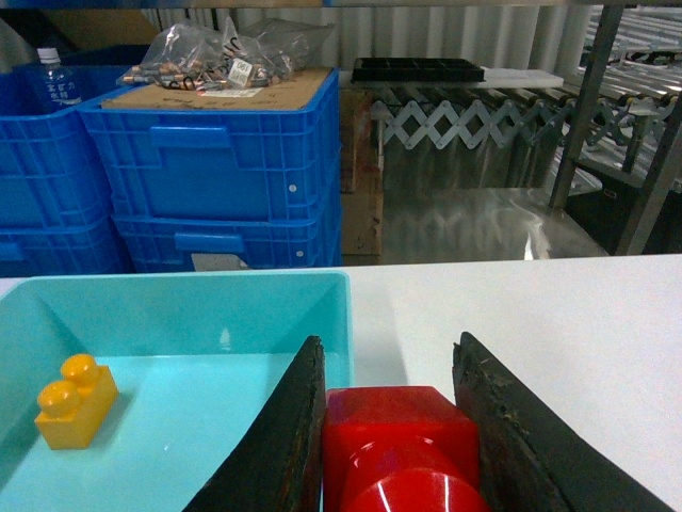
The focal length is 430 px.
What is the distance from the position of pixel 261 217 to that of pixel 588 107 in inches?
41.50

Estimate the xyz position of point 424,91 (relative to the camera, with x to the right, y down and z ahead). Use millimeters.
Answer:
(277, -625, 1518)

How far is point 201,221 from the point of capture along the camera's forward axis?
2.082 ft

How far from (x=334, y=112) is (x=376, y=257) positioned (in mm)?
441

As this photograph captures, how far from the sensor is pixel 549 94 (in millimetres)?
1521

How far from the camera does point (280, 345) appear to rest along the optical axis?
1.466ft

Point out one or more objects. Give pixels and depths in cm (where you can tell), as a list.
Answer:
- steel post (585,101): 118.9 cm
- blue box (214,304)
- red block (400,442): 7.7 cm
- expanding lattice conveyor (480,118): 146.1 cm

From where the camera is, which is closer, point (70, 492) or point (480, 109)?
point (70, 492)

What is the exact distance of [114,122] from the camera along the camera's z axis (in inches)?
22.41

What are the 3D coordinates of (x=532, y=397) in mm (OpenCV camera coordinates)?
(33, 23, 76)

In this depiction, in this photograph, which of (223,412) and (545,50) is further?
(545,50)

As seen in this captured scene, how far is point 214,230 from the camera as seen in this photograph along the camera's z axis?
636mm

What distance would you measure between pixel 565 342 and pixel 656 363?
0.298ft

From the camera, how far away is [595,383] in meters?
0.43

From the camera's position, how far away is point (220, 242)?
2.083 feet

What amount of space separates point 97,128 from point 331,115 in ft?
1.25

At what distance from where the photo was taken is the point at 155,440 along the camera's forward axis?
14.45 inches
